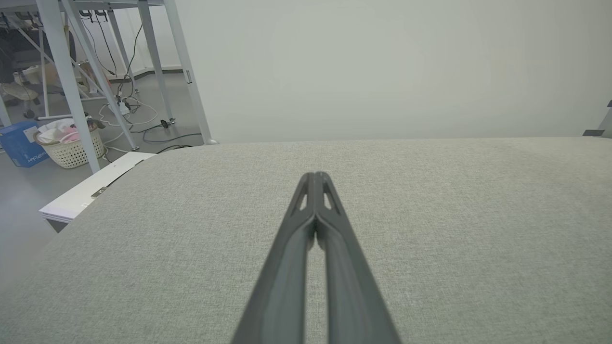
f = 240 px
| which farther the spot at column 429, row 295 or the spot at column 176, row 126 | spot at column 176, row 126 |
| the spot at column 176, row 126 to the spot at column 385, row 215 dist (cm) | 158.7 |
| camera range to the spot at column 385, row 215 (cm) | 28.5 |
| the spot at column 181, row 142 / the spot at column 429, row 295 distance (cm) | 141.2 |
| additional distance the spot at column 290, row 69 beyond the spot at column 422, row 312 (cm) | 40.5 |
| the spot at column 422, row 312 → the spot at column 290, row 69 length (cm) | 58.0 |
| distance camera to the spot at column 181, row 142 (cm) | 132.2 |
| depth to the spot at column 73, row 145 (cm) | 106.4 |
